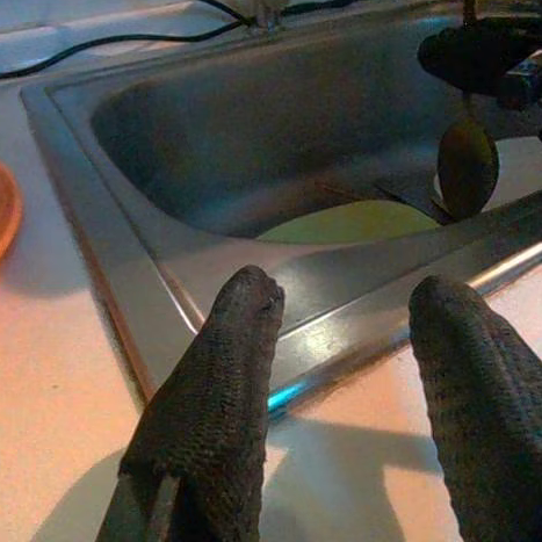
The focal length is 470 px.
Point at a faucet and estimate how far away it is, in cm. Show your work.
Position in the image: (268, 2)
Edge pixels: (254, 8), (283, 8)
Size in pixels = 283 − 254 = 29 px
Physical size ≈ 2.9 cm
Depth = focal length × physical size / size in pixels = 470 × 2.9 / 29 = 47.0 cm
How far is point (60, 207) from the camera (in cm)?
22.3
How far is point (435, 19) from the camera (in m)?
0.519
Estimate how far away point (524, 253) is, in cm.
16.2
